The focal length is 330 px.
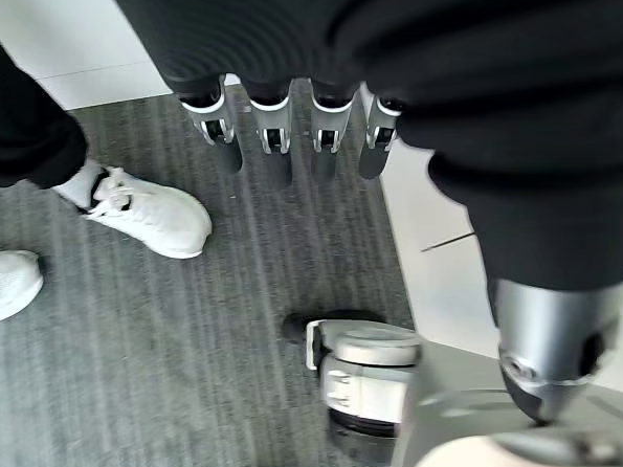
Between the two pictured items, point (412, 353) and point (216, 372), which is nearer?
point (412, 353)

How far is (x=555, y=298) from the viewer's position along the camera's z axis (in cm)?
6.8

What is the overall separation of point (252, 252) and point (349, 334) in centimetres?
36.8

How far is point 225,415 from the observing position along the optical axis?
1.874 feet

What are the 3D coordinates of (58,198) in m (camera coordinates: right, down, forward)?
(-0.467, -0.064, 0.633)

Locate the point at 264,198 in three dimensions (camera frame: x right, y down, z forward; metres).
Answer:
(-0.092, -0.068, 0.648)

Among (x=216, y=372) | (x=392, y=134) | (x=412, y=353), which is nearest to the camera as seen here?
(x=392, y=134)

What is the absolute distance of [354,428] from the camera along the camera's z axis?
0.834 feet

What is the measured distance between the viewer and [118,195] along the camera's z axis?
0.480 meters

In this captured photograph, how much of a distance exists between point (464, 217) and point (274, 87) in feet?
1.155

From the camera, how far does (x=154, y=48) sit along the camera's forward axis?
77mm

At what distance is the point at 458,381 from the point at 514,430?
6.8 cm

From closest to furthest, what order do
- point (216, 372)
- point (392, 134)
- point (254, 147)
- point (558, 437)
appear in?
point (558, 437) → point (392, 134) → point (216, 372) → point (254, 147)

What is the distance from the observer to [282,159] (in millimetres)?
178

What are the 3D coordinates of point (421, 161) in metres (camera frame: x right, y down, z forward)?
(0.166, -0.108, 0.494)

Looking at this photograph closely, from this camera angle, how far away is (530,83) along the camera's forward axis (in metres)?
0.049

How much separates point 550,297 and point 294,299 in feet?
1.830

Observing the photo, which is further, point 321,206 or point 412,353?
point 321,206

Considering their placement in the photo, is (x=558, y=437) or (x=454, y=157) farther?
(x=558, y=437)

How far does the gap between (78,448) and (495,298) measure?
739mm

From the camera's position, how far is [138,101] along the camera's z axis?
0.680 m

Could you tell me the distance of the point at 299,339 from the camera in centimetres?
58.2
